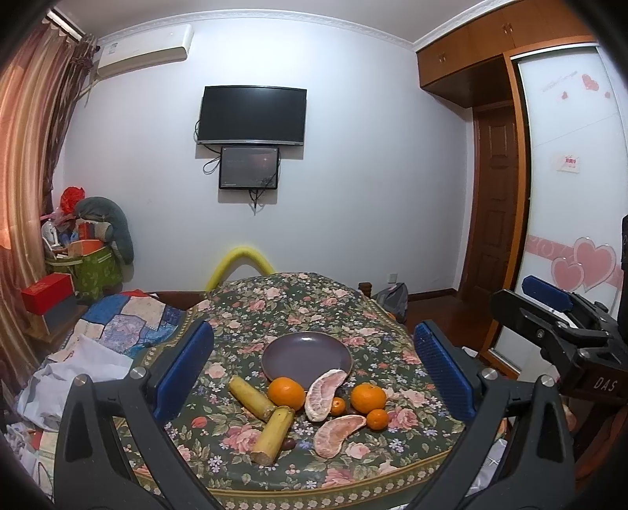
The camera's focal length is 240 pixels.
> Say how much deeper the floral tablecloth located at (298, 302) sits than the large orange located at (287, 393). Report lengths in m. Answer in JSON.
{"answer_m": 0.49}
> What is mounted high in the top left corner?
A white air conditioner
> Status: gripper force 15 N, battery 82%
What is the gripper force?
The gripper force is 15 N.
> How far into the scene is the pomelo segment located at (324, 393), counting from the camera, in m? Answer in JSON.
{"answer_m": 0.36}
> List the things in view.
Plate, oranges, citrus segments, floral cloth, screens, air conditioner, curtain, door, gripper jaws
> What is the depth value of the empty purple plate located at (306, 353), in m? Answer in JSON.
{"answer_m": 0.52}
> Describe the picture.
Gripper jaws frame a floral cloth holding a purple plate and assorted fruit, in a room with screens on a white wall.
